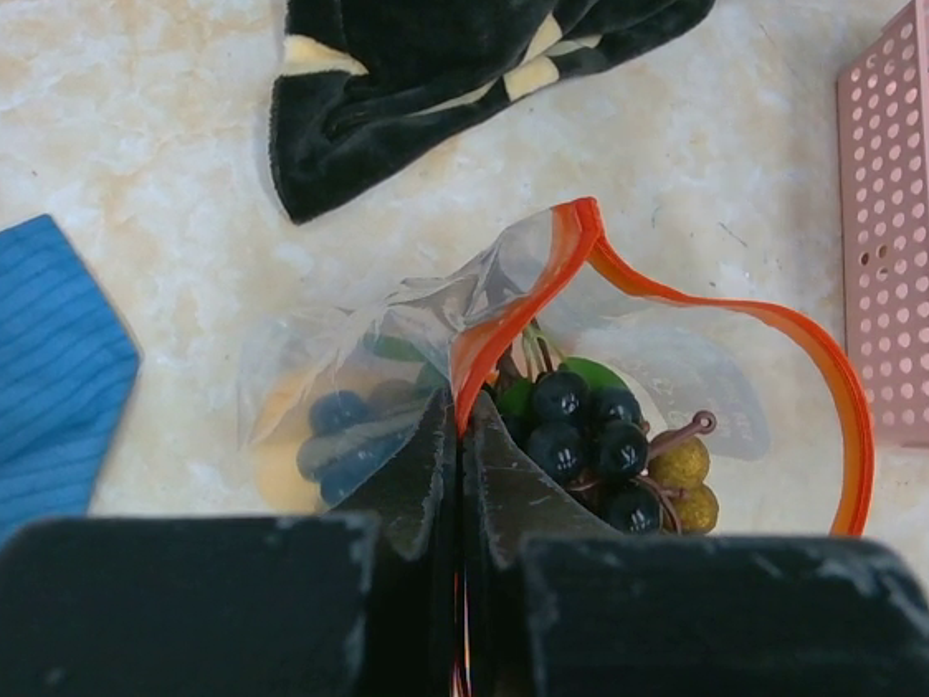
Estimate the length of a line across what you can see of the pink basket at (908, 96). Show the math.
Real size ≈ 26.7 cm
Edges: (909, 7), (909, 445)
Size in the image = 445 - 7 = 438 px
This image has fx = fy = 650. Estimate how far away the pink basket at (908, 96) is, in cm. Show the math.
Depth = focal length × real size / size in the image = 650 × 26.7 / 438 = 39.6 cm
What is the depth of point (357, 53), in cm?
38.8
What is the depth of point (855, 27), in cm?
47.8
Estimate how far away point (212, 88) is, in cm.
40.4
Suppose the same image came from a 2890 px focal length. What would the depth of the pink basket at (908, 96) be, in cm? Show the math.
Depth = focal length × real size / size in the image = 2890 × 26.7 / 438 = 176.2 cm
